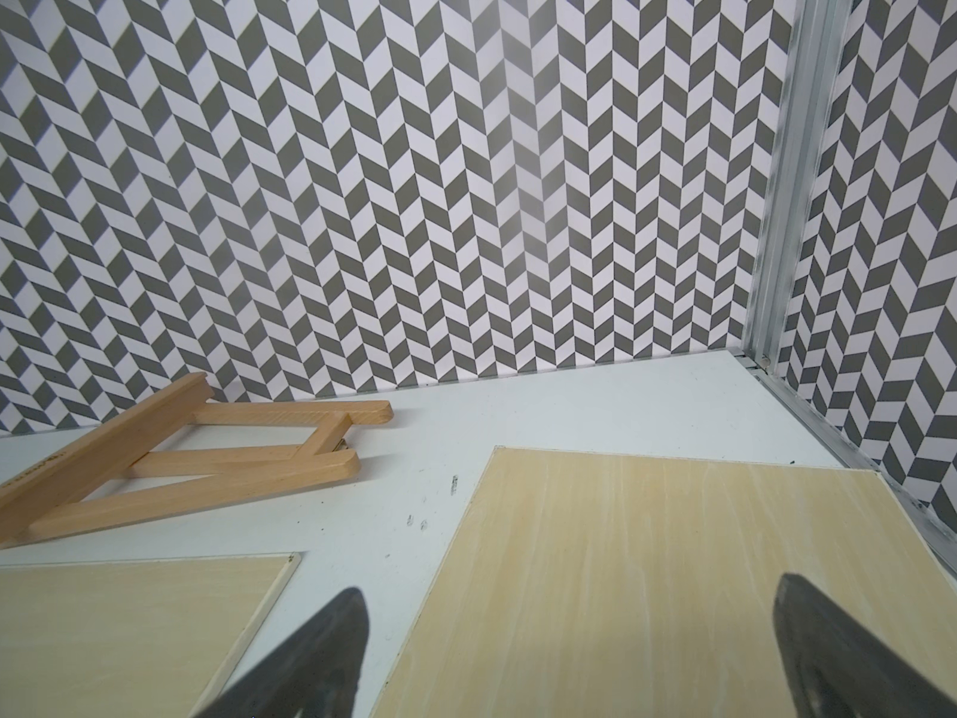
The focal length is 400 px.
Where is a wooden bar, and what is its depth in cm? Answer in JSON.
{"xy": [71, 472], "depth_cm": 33.3}
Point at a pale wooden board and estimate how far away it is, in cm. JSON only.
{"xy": [597, 604], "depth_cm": 23.2}
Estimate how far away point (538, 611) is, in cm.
22.8
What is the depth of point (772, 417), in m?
0.38
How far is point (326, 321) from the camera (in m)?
0.45
